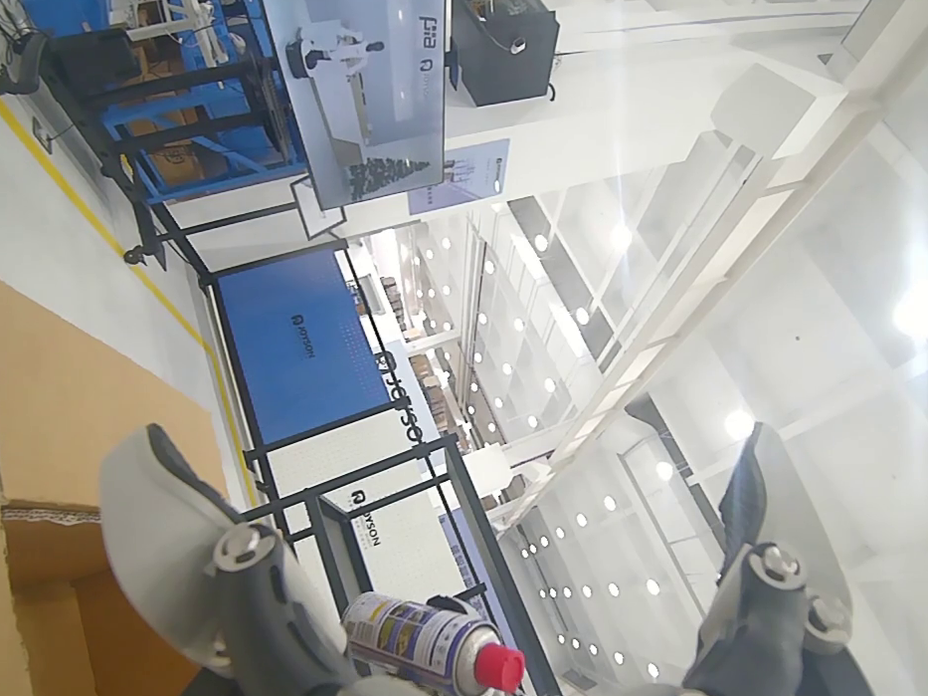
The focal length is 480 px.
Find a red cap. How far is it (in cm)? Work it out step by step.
Pixel: (501, 668)
Edge pixels: (476, 661), (523, 674)
Size in pixels = √((523 − 476)² + (674 − 661)²) = 49 px
Real size ≈ 3.9 cm
Depth = focal length × real size / size in pixels = 480 × 3.9 / 49 = 38.2 cm
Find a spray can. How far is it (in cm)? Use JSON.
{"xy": [453, 653], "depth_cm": 38.4}
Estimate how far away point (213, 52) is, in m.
2.30
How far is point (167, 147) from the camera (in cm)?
263.1
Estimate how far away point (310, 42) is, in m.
1.98
